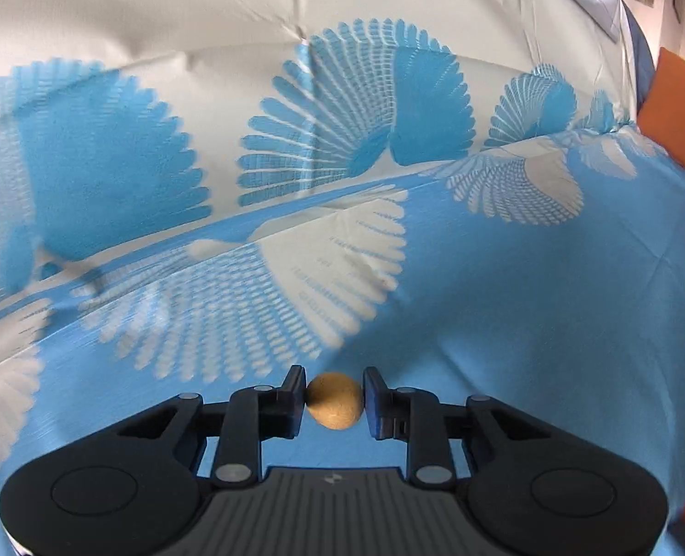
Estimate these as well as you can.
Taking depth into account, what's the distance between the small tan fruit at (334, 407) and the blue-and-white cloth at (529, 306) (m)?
roughly 0.161 m

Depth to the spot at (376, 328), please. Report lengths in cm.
roughly 20.0 cm

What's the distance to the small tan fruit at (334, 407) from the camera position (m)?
roughly 0.131 m

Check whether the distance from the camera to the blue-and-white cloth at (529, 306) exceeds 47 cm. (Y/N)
N

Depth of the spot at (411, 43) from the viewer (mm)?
roughly 254 mm

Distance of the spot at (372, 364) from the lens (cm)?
roughly 18.4 cm

